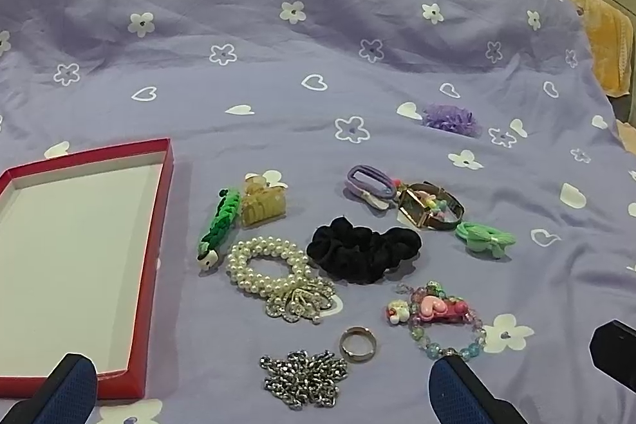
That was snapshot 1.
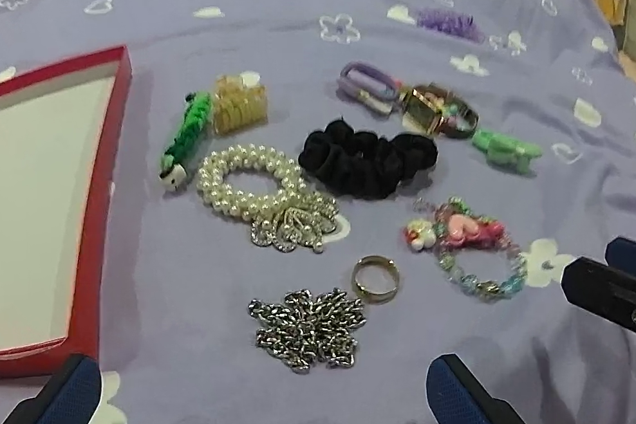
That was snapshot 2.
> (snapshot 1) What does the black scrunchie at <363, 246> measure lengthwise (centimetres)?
8.0 cm
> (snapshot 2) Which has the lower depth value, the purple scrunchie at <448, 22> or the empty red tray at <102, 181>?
the empty red tray
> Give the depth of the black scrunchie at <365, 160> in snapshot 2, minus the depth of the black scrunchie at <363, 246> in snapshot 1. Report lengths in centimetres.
-8.1 cm
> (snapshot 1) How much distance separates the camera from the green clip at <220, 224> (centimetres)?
30.6 cm
